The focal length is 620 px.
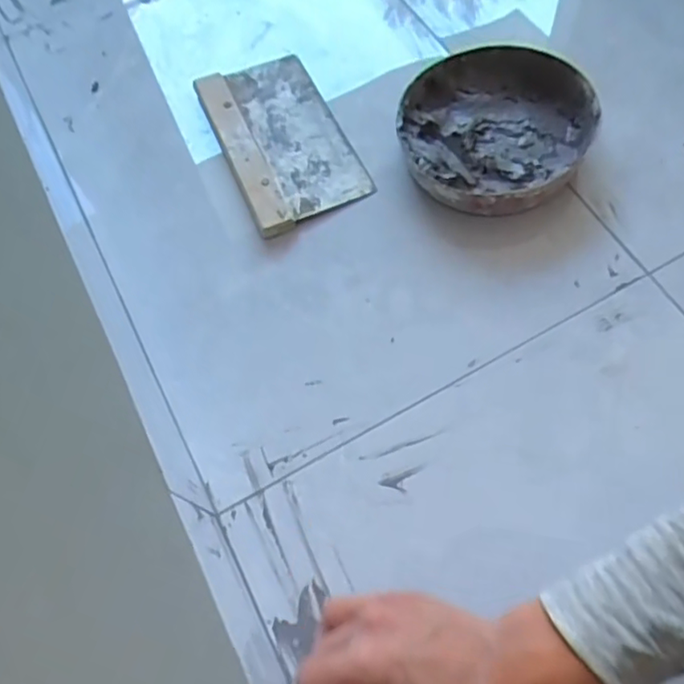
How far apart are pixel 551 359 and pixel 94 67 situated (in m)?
0.574

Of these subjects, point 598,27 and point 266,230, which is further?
point 598,27

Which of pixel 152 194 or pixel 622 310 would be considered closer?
pixel 622 310

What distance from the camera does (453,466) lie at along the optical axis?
46.9 cm

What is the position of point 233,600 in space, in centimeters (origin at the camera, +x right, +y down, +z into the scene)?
(-7.7, 18.2, 43.7)

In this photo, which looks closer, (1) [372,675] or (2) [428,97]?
(1) [372,675]

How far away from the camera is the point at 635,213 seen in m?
0.537

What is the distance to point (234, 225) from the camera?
1.821 ft

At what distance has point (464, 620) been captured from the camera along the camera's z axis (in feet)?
1.193

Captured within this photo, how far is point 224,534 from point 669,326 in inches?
15.10

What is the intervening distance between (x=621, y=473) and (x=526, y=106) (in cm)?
34.6

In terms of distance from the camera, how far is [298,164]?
59.0cm

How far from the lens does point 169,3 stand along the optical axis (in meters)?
0.716

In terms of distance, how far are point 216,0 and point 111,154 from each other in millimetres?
233

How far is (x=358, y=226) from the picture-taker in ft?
1.827

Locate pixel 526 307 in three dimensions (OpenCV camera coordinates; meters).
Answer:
(0.153, -0.028, 0.517)

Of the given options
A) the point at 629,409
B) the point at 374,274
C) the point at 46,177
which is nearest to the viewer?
the point at 629,409

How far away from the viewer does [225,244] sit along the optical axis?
54.9 centimetres

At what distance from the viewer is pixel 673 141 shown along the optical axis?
22.56 inches

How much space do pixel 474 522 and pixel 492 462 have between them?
4.6 cm

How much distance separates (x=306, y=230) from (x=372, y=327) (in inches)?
4.48

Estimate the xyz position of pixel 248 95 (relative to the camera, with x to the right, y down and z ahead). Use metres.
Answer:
(-0.095, -0.251, 0.633)

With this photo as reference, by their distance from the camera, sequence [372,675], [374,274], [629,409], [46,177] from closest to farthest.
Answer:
[372,675], [629,409], [374,274], [46,177]
